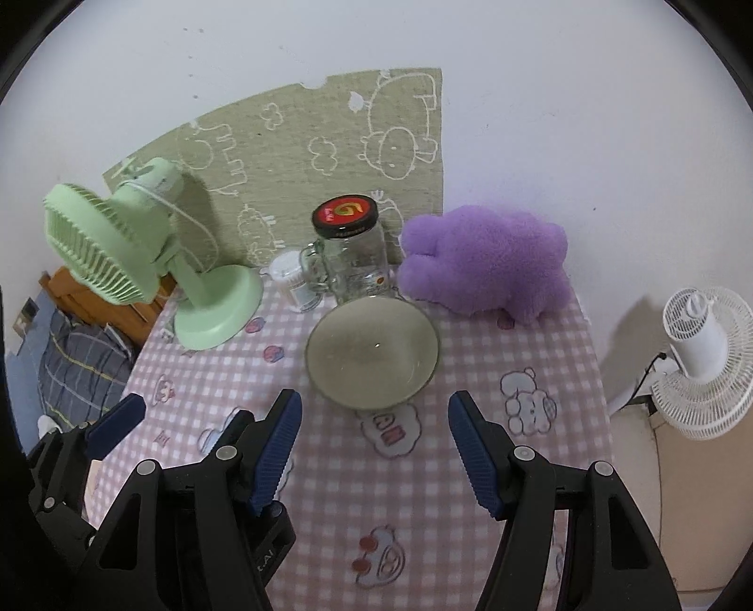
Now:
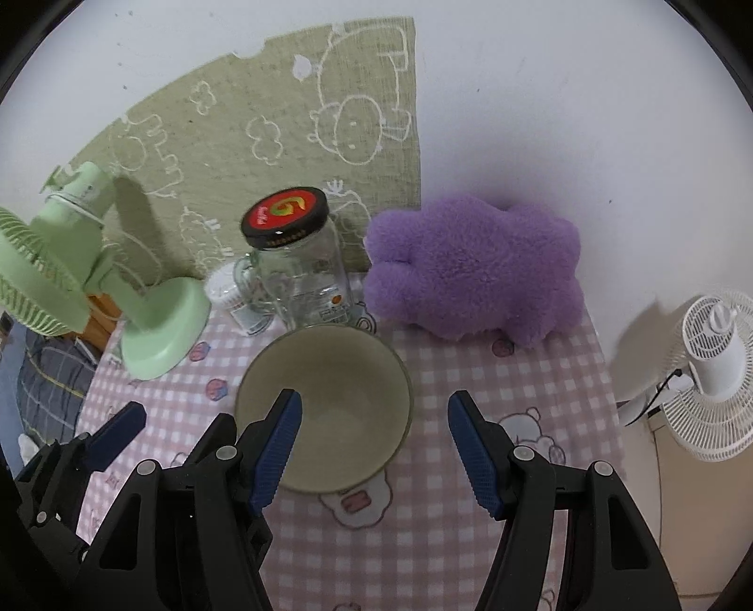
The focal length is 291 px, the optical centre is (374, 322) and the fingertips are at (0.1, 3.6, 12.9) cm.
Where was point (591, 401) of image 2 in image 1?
[577, 366]
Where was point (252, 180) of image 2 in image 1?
[309, 186]
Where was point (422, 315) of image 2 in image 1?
[443, 296]
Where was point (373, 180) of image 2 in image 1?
[407, 192]
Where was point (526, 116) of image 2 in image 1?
[524, 144]
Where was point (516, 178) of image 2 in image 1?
[515, 192]
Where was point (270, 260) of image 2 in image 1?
[332, 248]
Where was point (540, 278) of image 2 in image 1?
[532, 268]
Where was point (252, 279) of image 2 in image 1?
[313, 263]
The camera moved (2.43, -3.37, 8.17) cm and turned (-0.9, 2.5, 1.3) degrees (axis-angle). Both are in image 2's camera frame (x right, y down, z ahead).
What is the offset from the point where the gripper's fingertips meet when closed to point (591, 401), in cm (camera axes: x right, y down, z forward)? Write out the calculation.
Same point in image 1: (577, 366)
Lens distortion: too large to triangulate
Depth by eye ≈ 21.9 cm
Right of the camera ≈ 21.4 cm
Down from the camera ≈ 7.8 cm
From the fingertips = (right, down, depth) - fingertips = (21.4, 7.8, 21.9) - (0.1, 3.6, 12.9) = (21.3, 4.2, 9.0) cm
Between the fingers? no
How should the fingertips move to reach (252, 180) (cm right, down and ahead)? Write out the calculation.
Same point in image 1: (309, 186)
Lens distortion: too large to triangulate
Depth by eye ≈ 26.5 cm
Right of the camera ≈ -13.0 cm
Down from the camera ≈ -15.2 cm
From the fingertips = (right, down, depth) - fingertips = (-13.0, -15.2, 26.5) - (0.1, 3.6, 12.9) = (-13.1, -18.8, 13.6) cm
Between the fingers? no
